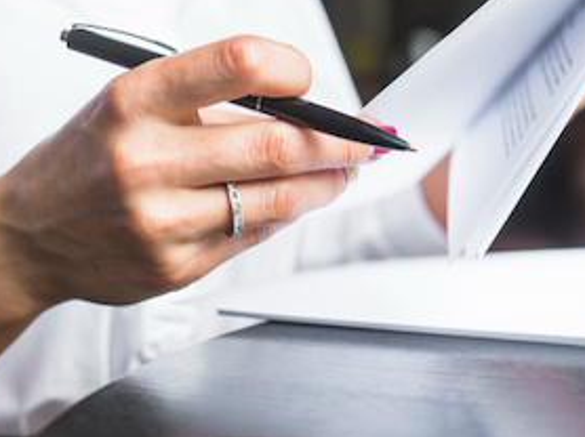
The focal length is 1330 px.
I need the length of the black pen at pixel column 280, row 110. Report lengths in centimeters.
I'd guess 14.0cm.
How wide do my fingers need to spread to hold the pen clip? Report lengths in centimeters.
Close to 0.4cm.
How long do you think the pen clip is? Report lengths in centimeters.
That's around 4.5cm.
